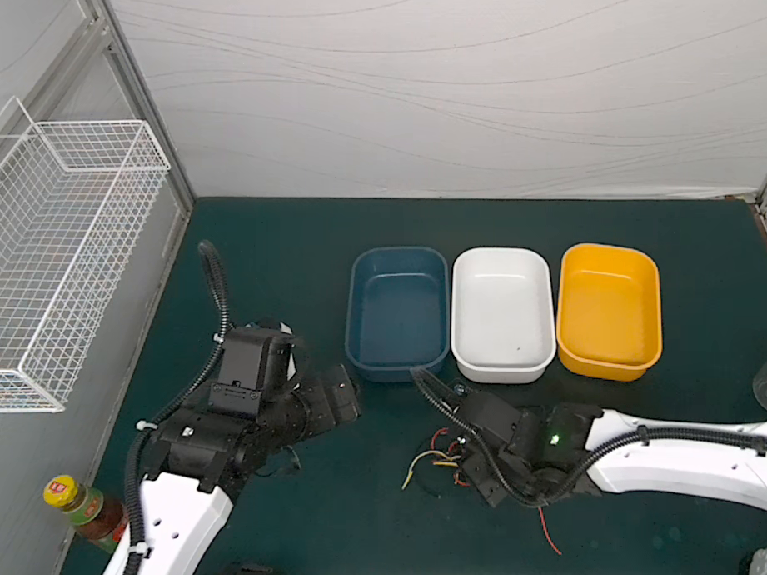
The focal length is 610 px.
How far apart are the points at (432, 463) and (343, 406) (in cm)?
22.0
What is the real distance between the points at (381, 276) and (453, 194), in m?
0.273
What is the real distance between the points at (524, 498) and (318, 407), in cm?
24.3
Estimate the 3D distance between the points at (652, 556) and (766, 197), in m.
0.774
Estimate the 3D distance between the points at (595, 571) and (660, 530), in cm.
10.8
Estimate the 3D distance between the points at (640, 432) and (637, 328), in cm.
52.4
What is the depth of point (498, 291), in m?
1.090
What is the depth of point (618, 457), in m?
0.547
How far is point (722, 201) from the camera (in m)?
1.272
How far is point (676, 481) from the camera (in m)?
0.507
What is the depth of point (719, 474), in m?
0.489
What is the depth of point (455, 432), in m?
0.642
